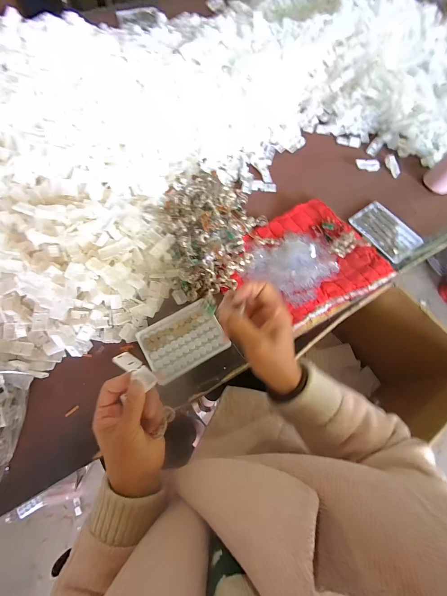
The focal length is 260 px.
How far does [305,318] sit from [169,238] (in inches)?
11.16

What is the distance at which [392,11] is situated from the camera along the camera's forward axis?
2.186ft

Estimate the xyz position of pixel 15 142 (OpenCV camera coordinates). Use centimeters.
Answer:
(-32.4, -24.2, 41.0)

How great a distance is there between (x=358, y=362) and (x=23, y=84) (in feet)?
4.01

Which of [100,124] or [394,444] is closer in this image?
[394,444]

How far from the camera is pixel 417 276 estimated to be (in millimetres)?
1447

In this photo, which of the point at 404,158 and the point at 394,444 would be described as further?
the point at 404,158

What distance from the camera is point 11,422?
39.4 cm

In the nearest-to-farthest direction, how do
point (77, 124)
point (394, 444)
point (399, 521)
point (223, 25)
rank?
point (399, 521)
point (394, 444)
point (77, 124)
point (223, 25)

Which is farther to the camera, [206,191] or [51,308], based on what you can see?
[206,191]

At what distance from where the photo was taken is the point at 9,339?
404 millimetres

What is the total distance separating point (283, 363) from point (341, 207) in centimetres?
45.4

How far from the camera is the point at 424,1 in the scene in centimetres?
75.0

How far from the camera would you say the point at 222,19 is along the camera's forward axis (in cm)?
60.9

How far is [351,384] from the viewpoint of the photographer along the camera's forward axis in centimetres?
99.6

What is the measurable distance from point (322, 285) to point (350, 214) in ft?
0.65

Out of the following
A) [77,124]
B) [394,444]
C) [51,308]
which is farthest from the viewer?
[77,124]

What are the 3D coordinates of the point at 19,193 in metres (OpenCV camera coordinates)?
(-0.324, -0.167, 0.418)

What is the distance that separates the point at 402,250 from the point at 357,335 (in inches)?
22.19

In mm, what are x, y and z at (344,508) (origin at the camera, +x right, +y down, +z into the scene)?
(95, 165, 207)

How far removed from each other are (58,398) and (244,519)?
0.34 meters

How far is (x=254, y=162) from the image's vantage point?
620 mm

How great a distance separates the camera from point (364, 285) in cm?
50.7
